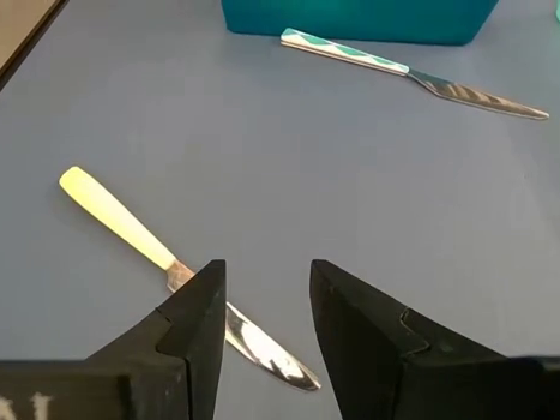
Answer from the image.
Q: Operator question: how far should I jog the arm left/right and up/down to center on the green-and-white checked handle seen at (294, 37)?
[1] right: 1.6 in; down: 3.2 in
[2] left: 1.6 in; up: 3.2 in
[3] right: 1.6 in; up: 3.2 in
[4] left: 1.6 in; down: 3.2 in
A: 3
Q: On which side, left or right, of the fingers is the blade seen at (451, 90)?
[1] right
[2] left
A: 1
Q: In the gripper's frame of reference, is the blade seen at (451, 90) up or down from the jaws' axis, and how much?
[1] up: 1.5 in
[2] down: 1.5 in
A: 1
Q: What planar move lines the claw up with the pale yellow-handled knife seen at (248, 340), no forward motion?
[1] left: 0.2 in; up: 3.3 in
[2] left: 0.2 in; down: 3.3 in
A: 2
Q: By how much should the gripper move forward to bring its tips level with the green-and-white checked handle?
[1] 2.7 in
[2] 5.7 in
[3] 12.1 in
A: 3
Q: Give me the range from the camera to the blade seen at (451, 90).
[1] 12.8 in
[2] 22.4 in
[3] 39.5 in
A: 1
Q: What's the distance from my viewpoint to the pale yellow-handled knife seen at (248, 340)?
[1] 8.4 in
[2] 15.2 in
[3] 4.6 in
A: 1
